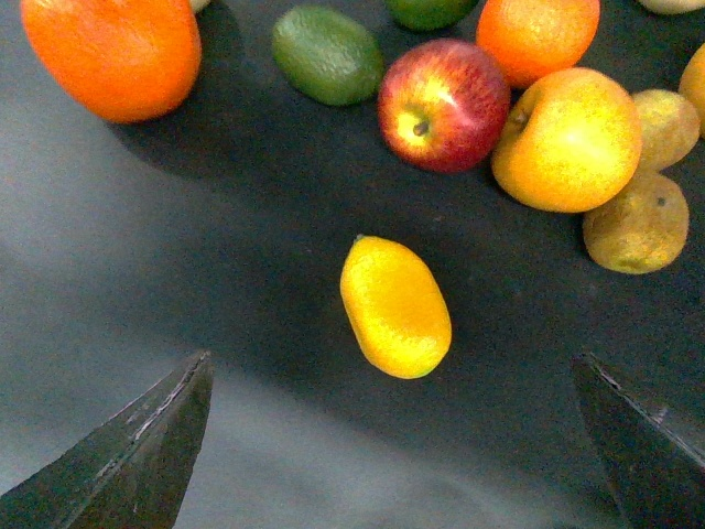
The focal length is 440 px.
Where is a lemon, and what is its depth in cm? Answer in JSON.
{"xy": [396, 310], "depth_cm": 21.4}
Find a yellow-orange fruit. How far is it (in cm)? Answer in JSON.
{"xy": [567, 137], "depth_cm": 22.9}
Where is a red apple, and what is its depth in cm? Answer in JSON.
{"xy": [443, 105], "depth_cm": 24.0}
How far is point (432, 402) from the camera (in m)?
0.250
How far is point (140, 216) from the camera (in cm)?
27.2
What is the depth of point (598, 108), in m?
0.224
